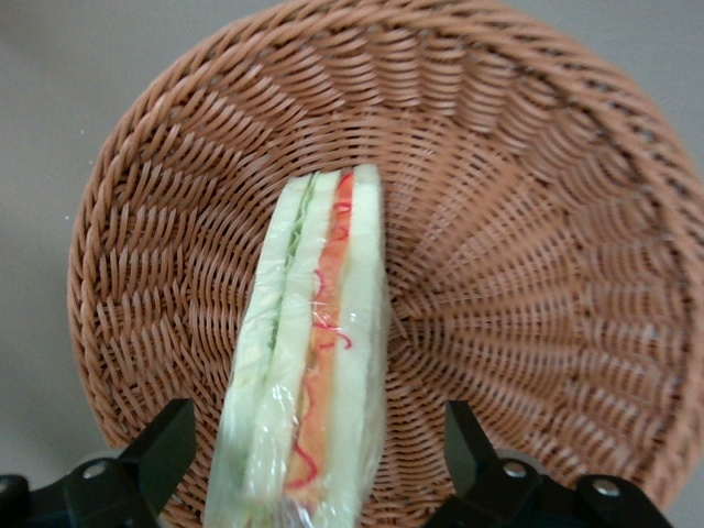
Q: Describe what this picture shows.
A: A plastic-wrapped sandwich with green and orange-red filling lies in a round woven brown basket, with two black gripper fingers at the bottom edge.
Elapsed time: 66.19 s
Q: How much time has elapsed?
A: 66.19 seconds
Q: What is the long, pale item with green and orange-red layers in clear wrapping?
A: A wrapped sandwich
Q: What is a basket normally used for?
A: It is used for holding or carrying things.
Q: In this picture, how far from the camera is pixel 277,305 (cm)?
A: Around 16.1 cm
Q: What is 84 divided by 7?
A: 84 divided by 7 is 12.
